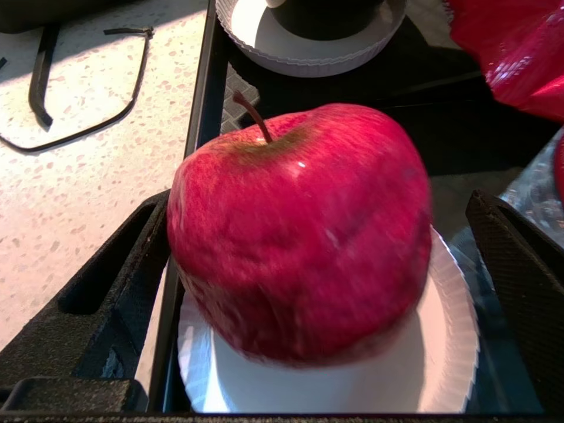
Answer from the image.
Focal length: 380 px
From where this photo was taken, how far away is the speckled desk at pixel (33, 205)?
7.5 inches.
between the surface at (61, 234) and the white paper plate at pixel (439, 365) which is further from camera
The surface at (61, 234).
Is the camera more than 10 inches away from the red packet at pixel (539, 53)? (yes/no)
No.
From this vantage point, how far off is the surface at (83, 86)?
8.7 inches.
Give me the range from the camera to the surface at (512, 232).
3.8 inches.
